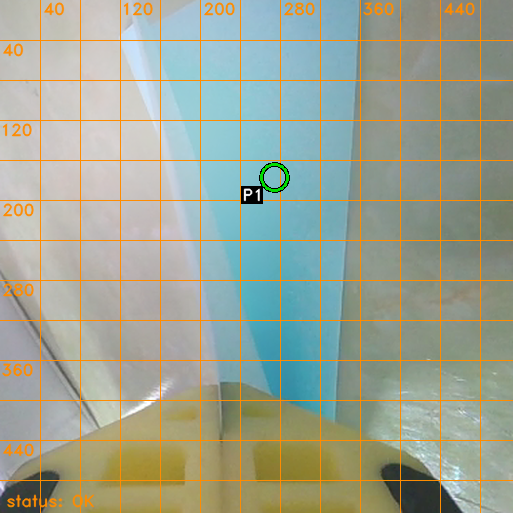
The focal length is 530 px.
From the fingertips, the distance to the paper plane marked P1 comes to 53 millimeters.
